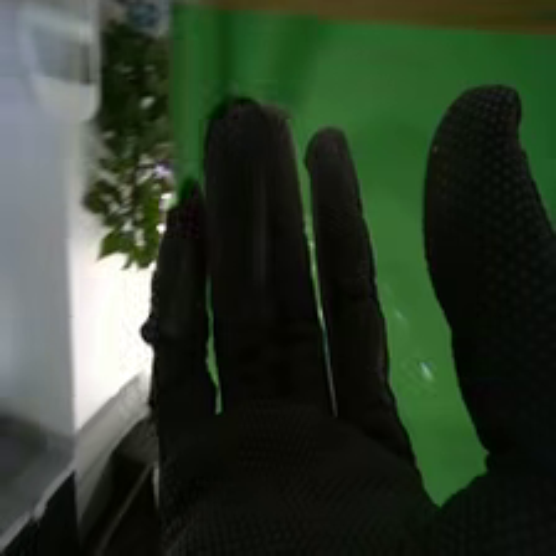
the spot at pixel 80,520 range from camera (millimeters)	2363
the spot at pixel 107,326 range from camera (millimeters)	2552
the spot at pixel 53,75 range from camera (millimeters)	2046
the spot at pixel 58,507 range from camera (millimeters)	2241
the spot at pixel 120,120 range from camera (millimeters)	2250
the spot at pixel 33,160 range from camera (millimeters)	2153
